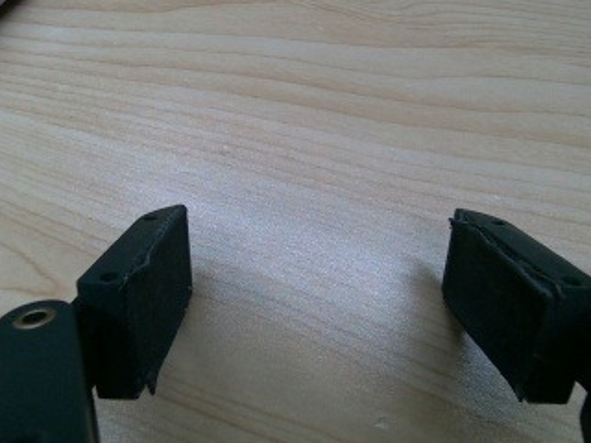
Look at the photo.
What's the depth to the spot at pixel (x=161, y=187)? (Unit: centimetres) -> 12.0 centimetres
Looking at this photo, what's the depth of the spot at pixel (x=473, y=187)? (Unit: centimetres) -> 12.3 centimetres
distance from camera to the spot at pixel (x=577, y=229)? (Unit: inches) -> 4.6 inches
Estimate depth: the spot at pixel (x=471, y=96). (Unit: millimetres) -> 140 millimetres
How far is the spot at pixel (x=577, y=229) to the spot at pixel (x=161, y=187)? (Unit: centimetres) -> 12.2 centimetres
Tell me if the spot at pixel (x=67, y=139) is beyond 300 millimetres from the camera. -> nope
